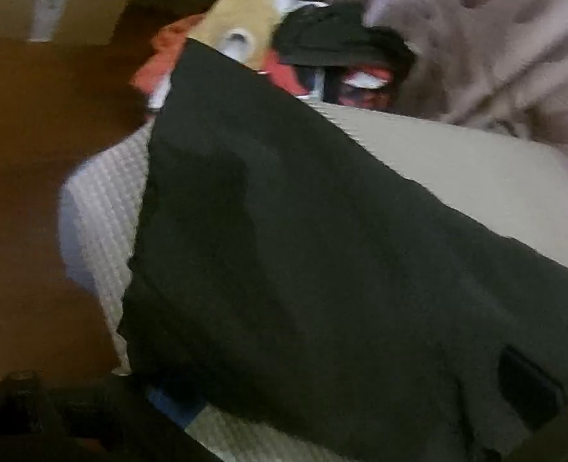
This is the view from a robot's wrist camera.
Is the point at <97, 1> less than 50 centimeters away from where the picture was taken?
no

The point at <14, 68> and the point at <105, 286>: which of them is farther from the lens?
point at <14, 68>

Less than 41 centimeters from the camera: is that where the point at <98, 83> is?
no

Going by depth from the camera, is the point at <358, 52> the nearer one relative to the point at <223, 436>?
no

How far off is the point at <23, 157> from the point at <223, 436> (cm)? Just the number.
66.4

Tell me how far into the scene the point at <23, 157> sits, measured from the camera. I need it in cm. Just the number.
65.6

